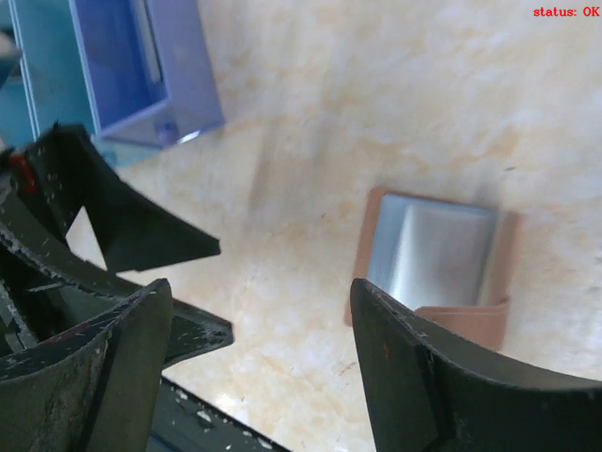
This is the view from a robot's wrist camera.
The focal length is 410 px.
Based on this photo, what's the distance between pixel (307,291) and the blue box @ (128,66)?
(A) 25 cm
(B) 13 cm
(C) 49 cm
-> (A)
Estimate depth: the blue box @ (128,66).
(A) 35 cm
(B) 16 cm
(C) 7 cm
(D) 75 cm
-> (A)
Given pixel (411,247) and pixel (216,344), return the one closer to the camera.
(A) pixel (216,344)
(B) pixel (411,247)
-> (A)
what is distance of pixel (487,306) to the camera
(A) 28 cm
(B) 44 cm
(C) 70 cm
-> (A)
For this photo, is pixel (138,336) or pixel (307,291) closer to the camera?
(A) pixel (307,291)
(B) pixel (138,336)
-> (B)
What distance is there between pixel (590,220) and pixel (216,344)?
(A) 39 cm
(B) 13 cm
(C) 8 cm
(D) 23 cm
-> (D)
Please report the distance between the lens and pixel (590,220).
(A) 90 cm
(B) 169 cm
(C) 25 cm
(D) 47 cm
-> (C)
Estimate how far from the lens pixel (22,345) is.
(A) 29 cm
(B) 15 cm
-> (B)
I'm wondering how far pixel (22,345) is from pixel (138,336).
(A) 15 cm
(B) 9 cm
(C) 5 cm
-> (B)
